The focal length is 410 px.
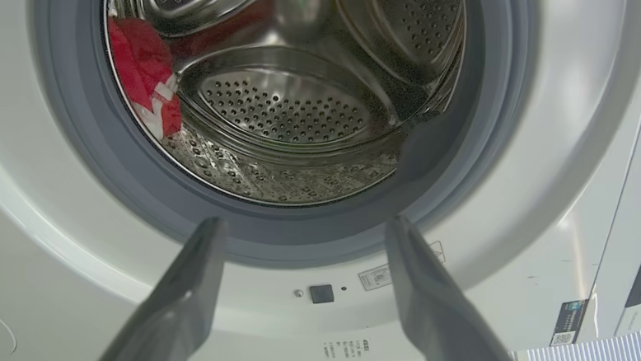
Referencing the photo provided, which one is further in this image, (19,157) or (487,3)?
(19,157)

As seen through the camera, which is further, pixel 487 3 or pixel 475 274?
pixel 475 274

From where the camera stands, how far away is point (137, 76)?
436 mm

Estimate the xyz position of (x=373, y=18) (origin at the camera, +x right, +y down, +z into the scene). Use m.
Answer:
(0.078, -0.242, 0.622)

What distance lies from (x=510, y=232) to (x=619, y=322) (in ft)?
0.564

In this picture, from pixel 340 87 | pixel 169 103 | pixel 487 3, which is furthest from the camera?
pixel 340 87

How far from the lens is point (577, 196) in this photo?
1.019ft

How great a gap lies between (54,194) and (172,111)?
161 mm

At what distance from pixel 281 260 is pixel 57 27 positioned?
0.248m

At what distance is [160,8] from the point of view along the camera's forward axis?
631 mm

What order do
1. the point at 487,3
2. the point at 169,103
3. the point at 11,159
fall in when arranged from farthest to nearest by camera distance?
the point at 169,103 > the point at 11,159 > the point at 487,3

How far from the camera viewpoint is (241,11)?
0.629 metres

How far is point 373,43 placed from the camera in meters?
0.643

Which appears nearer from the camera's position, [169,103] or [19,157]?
[19,157]

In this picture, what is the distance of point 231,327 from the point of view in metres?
0.398

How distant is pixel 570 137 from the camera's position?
0.996 ft

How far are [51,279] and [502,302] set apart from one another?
42.0 cm

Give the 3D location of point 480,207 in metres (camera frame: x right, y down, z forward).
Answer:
(0.133, 0.023, 0.339)

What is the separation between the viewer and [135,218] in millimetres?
354

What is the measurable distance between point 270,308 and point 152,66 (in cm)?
29.6

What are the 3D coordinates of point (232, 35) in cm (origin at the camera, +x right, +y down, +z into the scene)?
(-13.9, -22.8, 64.8)

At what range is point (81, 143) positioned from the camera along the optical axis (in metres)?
0.316

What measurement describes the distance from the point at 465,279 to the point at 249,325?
0.214 m
